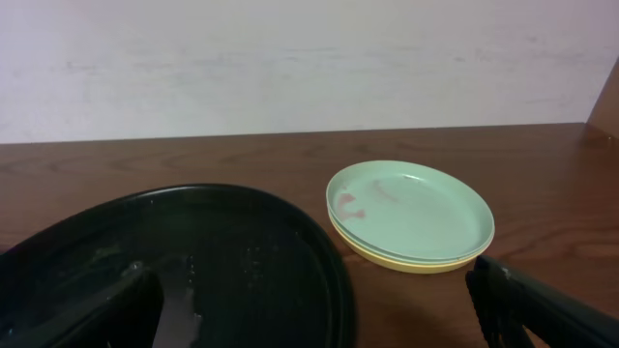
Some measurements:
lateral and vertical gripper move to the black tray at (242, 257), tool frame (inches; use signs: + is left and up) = [2.7, -5.8]
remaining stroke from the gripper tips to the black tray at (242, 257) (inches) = 7.5
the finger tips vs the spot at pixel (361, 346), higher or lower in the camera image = higher
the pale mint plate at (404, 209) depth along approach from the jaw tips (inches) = 10.2
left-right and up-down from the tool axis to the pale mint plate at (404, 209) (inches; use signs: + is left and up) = [-4.7, -5.1]
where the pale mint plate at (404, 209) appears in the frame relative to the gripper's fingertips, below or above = above
